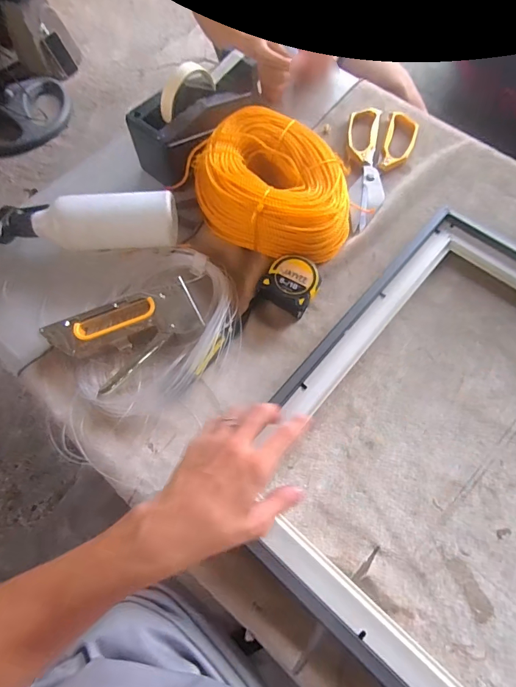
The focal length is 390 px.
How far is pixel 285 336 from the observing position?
482mm

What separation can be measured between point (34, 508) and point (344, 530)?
1.06 metres

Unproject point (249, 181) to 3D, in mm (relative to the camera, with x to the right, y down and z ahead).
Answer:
(-11, -198, 471)

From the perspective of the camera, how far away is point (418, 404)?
17.69 inches

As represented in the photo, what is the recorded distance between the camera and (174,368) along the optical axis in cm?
45.2

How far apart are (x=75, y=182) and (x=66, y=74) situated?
176.3 cm

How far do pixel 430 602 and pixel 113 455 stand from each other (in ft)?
1.15

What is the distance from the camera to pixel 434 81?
1.80 m

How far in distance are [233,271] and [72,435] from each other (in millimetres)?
277

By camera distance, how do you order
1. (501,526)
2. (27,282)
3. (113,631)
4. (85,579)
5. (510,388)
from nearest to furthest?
1. (85,579)
2. (113,631)
3. (501,526)
4. (510,388)
5. (27,282)

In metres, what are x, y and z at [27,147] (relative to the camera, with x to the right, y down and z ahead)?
(-0.996, -0.846, 1.673)

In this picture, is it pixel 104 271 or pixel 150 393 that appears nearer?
pixel 150 393

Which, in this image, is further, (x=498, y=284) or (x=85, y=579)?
(x=498, y=284)

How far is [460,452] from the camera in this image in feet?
1.40

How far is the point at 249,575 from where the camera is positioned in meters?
0.38

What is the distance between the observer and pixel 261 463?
29.7 centimetres

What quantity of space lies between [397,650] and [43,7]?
236.8cm

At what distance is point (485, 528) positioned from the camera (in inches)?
15.48

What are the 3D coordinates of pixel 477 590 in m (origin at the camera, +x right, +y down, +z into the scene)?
(0.210, 0.237, 0.371)

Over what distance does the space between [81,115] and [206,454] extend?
6.491 feet

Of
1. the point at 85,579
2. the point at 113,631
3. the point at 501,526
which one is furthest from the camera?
the point at 501,526

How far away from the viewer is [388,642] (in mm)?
344
